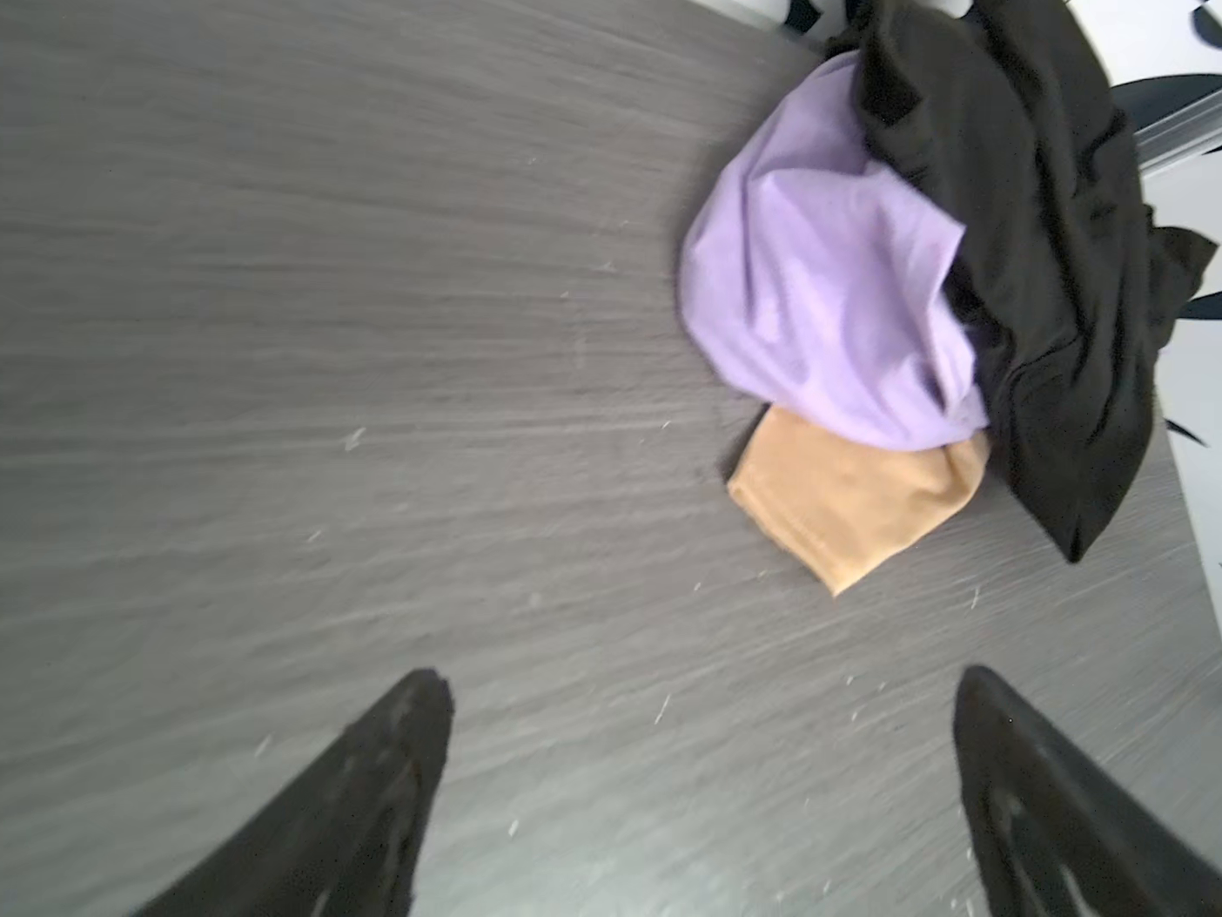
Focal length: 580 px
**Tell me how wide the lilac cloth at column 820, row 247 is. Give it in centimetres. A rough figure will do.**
I'd put it at 11 cm.

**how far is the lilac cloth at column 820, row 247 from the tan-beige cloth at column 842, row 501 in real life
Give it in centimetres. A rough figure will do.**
~11 cm

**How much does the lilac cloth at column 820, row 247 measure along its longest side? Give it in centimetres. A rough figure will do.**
around 16 cm

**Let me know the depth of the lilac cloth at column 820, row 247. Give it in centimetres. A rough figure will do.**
Depth: 26 cm.

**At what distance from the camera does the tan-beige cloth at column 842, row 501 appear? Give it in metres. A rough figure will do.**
0.27 m from the camera.

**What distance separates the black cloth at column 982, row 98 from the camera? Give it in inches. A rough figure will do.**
Somewhere near 11 in.

